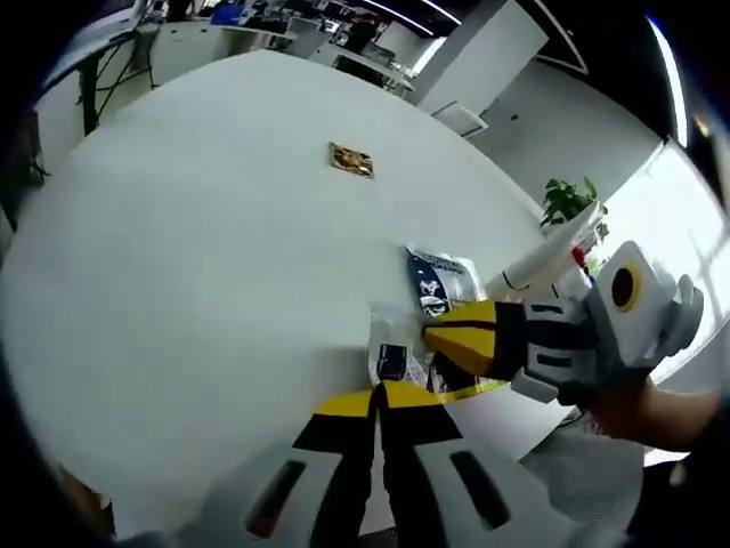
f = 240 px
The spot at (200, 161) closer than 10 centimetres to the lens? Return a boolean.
False
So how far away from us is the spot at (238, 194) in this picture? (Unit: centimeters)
17.7
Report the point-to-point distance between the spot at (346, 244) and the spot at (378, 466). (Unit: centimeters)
17.4
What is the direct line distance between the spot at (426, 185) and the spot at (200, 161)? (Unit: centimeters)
32.5
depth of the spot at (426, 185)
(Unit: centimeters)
36.8
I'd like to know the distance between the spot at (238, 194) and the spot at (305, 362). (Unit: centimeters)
14.8
